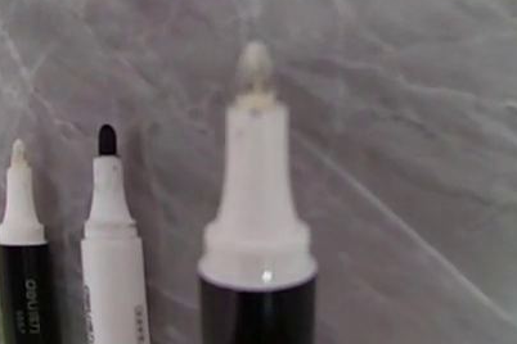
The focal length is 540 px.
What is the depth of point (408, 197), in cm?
11.2
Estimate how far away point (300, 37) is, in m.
0.121
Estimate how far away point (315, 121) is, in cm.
11.9
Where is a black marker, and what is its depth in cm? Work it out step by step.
Position in the image: (256, 270)
Edge pixels: (199, 280), (314, 280)
Apparent span = 314 − 199 = 115 px
Physical span ≈ 1.3 cm
Depth = focal length × physical span ÷ apparent span = 540 × 1.3 ÷ 115 = 6.1 cm
